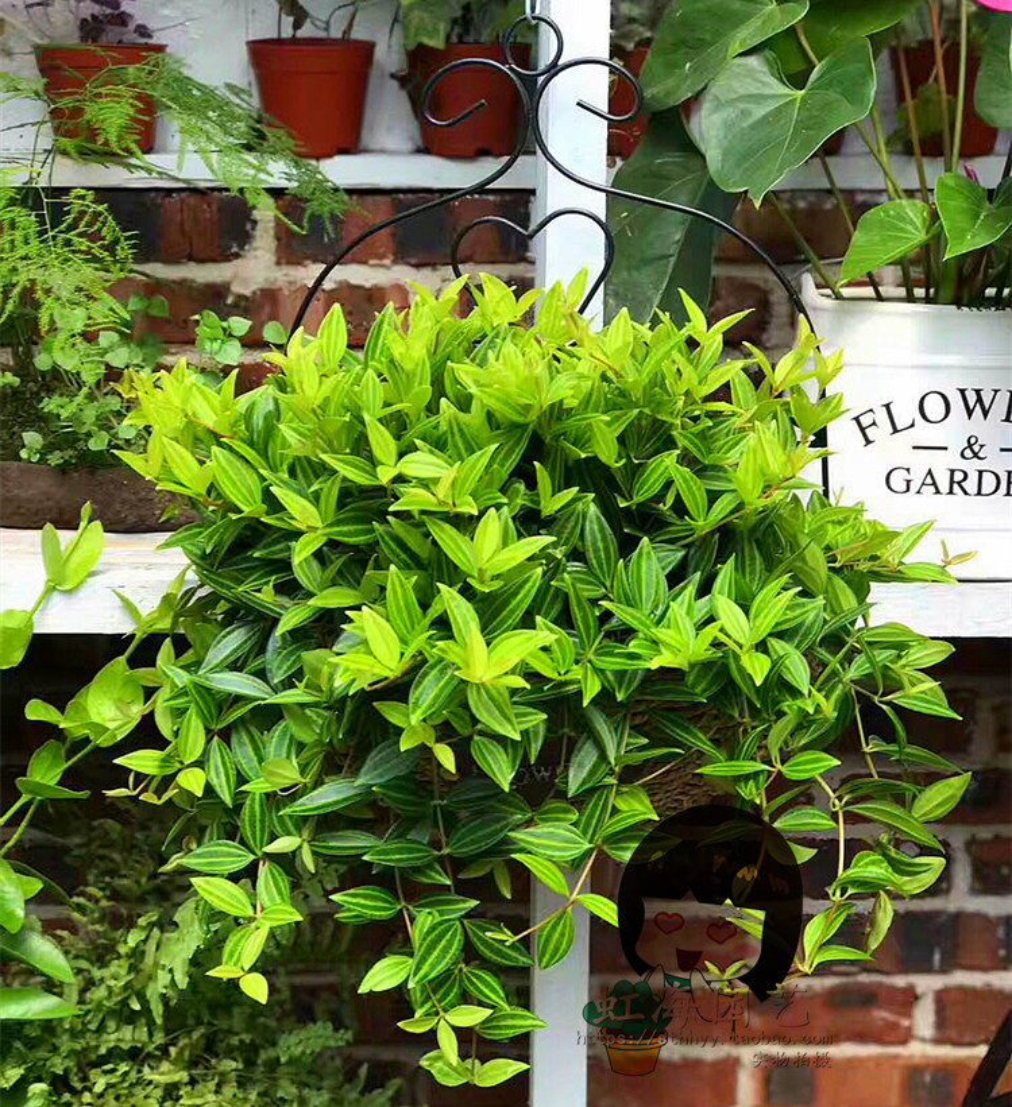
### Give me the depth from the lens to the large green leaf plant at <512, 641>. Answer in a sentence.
In this image, the depth of the large green leaf plant at <512, 641> is roughly 1.28 m.

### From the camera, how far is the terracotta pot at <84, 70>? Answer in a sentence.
From where the picture was taken, the terracotta pot at <84, 70> is about 1.73 m away.

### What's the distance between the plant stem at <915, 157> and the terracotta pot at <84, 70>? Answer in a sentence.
distance from the plant stem at <915, 157> to the terracotta pot at <84, 70> is roughly 0.72 m

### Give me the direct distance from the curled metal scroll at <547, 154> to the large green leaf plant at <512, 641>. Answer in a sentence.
Measured point to point, the curled metal scroll at <547, 154> and the large green leaf plant at <512, 641> are 0.43 m apart.

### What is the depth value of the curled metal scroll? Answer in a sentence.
From the viewpoint of this photo, the curled metal scroll is 1.52 m away.

